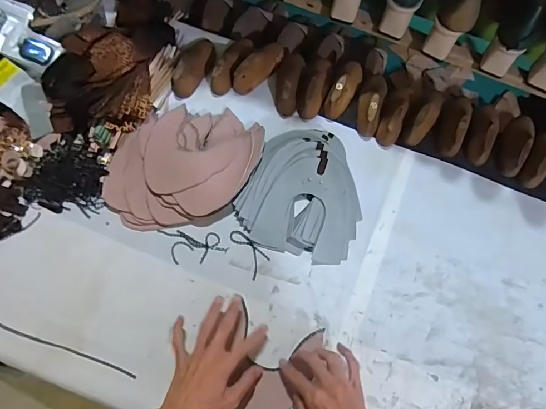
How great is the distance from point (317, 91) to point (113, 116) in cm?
36.4

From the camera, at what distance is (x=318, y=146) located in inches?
25.81

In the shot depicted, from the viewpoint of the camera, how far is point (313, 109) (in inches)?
29.46

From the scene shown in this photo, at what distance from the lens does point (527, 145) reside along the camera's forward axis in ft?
2.236

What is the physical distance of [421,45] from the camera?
2.313 ft

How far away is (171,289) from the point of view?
64.8cm

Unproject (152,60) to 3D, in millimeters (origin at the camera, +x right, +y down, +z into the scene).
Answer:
(-228, -274, 766)

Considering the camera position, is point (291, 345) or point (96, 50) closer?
point (291, 345)

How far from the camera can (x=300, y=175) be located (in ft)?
2.150

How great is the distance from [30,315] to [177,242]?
0.242 metres

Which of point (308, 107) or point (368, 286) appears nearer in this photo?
point (368, 286)

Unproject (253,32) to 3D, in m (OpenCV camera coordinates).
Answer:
(-0.043, -0.387, 0.895)

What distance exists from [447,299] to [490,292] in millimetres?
75

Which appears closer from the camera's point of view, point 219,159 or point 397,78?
point 219,159

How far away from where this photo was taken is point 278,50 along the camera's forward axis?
795 mm

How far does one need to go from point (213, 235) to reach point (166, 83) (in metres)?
0.318

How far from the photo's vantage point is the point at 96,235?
68.0 centimetres

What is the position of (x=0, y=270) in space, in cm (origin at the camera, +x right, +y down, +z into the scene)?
(-43.5, 10.7, 66.4)

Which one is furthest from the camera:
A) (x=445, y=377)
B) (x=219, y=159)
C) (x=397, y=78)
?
(x=397, y=78)

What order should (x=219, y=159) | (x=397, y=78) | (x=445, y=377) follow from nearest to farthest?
1. (x=445, y=377)
2. (x=219, y=159)
3. (x=397, y=78)

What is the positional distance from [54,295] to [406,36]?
74.4 cm

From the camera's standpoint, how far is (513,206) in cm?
69.3

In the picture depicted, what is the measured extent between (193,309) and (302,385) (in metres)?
0.213
